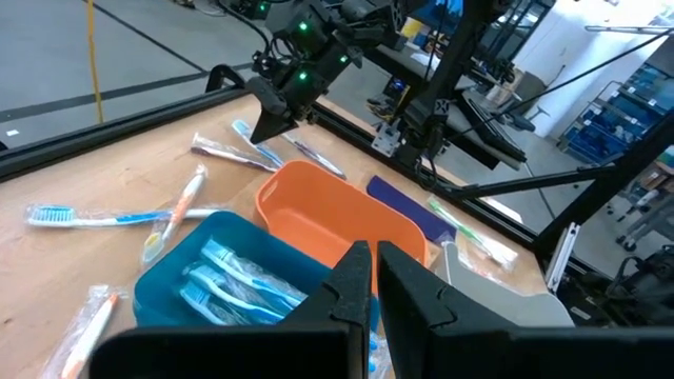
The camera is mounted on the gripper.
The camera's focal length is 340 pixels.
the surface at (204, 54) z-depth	3.10 metres.
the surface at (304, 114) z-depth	0.53 metres.
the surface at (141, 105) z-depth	2.02 metres.
